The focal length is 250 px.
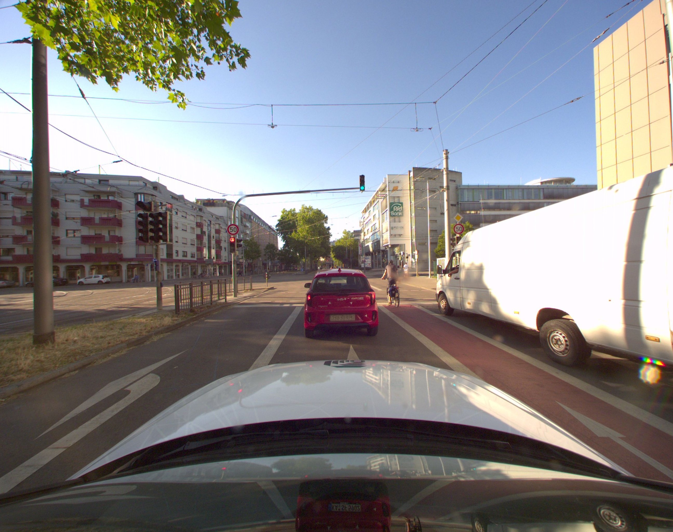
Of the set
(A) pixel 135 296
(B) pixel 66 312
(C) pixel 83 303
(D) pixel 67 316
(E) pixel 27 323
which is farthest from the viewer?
(A) pixel 135 296

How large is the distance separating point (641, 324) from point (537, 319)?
1.59 m

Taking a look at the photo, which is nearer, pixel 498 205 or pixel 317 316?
pixel 317 316

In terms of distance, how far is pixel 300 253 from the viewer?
207 ft

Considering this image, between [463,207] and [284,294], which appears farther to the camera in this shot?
[463,207]

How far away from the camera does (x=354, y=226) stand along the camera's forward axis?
91.8 ft

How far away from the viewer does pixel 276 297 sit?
1288 cm

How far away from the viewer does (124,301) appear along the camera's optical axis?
14118mm

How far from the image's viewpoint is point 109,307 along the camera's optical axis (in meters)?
11.6

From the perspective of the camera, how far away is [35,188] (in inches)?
176

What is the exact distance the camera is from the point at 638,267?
9.51 feet

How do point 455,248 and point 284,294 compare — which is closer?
point 455,248

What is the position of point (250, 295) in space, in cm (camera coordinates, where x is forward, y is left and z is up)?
(1406, 505, -169)

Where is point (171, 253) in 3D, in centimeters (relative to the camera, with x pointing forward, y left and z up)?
(4857, 3269, 207)

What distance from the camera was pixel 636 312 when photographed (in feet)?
9.54

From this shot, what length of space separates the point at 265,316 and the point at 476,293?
601 cm

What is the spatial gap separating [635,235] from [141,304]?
1623cm

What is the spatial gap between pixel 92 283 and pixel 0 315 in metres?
36.3

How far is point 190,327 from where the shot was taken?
21.6ft

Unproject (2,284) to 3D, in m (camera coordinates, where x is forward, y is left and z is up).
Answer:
(35.47, 47.65, -2.70)

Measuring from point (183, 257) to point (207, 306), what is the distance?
51.8 m

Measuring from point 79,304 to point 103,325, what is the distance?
10147 millimetres

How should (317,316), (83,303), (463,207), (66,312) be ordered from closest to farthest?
(317,316), (66,312), (83,303), (463,207)
